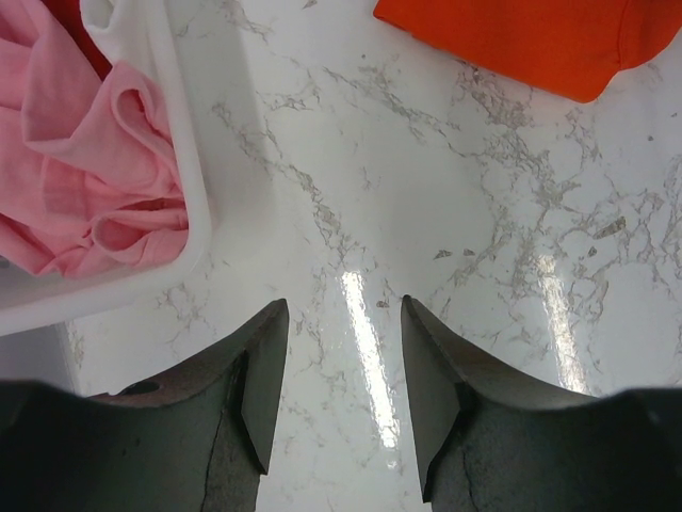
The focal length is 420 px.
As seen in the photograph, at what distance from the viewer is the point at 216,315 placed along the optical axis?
361 millimetres

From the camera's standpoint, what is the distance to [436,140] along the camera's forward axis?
1.076 feet

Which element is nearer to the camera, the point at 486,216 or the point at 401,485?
the point at 486,216

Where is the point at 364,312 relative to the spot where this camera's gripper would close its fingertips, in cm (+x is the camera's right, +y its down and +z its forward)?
(1.6, 2.6, 19.4)

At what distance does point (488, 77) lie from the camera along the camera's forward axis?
1.050 feet

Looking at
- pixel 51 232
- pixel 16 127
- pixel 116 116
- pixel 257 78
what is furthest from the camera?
pixel 257 78

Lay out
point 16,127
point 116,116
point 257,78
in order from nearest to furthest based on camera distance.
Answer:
point 116,116 → point 16,127 → point 257,78

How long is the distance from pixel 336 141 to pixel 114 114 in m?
0.166

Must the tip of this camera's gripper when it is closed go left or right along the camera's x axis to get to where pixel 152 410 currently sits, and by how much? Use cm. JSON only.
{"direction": "left", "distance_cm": 2.1}

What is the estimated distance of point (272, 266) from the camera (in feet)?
1.154

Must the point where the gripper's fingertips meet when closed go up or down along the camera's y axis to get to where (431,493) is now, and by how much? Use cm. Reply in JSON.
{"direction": "down", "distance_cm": 4.0}

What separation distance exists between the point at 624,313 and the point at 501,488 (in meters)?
0.317

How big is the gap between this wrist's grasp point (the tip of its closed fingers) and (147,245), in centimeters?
17.0

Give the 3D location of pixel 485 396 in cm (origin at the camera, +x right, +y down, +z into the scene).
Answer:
(2.3, 2.3, 6.9)

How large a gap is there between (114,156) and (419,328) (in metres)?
0.213

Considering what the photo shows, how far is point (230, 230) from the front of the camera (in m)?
0.355

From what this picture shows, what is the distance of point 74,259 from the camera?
320mm

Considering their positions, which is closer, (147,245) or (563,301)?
(147,245)

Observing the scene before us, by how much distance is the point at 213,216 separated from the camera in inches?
14.03

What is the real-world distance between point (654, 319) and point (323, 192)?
0.896 ft

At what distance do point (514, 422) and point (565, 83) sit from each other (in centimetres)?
30.3

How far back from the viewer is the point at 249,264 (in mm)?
354

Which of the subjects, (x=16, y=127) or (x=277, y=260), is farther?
(x=277, y=260)

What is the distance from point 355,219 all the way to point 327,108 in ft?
0.304

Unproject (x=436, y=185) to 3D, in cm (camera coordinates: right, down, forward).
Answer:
(7.1, -5.7, 33.0)

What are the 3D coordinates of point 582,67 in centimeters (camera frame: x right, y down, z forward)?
(16.0, -12.9, 28.1)

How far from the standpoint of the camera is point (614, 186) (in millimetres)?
312
